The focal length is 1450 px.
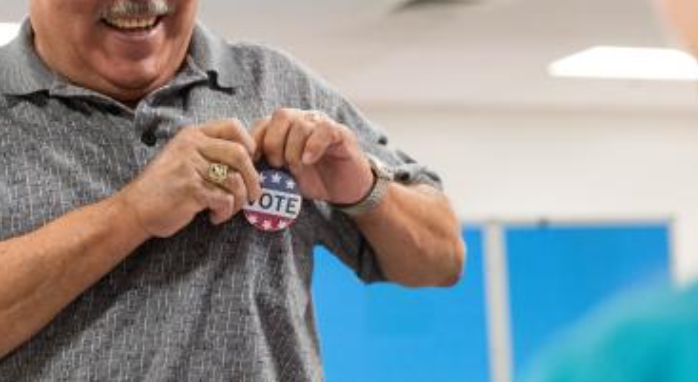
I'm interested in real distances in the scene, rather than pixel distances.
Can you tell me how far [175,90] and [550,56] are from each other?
18.7 ft

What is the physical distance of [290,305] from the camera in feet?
4.95

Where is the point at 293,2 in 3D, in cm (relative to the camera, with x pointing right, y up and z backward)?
(-22, 75, -577)

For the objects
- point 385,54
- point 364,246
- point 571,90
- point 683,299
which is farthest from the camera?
point 571,90

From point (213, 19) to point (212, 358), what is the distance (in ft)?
15.5

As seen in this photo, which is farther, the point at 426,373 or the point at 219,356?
the point at 426,373

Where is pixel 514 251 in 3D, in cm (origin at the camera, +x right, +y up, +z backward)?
(92, -34, -804)

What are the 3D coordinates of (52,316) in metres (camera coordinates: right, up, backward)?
(-0.29, -0.12, -1.41)

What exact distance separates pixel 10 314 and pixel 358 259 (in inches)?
16.9

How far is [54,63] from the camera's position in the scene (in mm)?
1580

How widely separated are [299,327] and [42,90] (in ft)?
1.21

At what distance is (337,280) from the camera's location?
7638 millimetres

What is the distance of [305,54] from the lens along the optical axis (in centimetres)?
690

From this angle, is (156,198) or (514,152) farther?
(514,152)

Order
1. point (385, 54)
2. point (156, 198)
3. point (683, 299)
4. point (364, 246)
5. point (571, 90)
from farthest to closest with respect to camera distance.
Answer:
1. point (571, 90)
2. point (385, 54)
3. point (364, 246)
4. point (156, 198)
5. point (683, 299)

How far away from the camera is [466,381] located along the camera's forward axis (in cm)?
781

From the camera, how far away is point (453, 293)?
7.83 metres

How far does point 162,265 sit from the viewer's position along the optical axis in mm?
1475

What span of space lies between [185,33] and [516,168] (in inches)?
292

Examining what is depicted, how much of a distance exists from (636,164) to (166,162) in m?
8.23

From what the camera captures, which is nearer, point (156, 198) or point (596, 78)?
point (156, 198)

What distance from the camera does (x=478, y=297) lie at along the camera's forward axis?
7.86 metres

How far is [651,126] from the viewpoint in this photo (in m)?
9.45
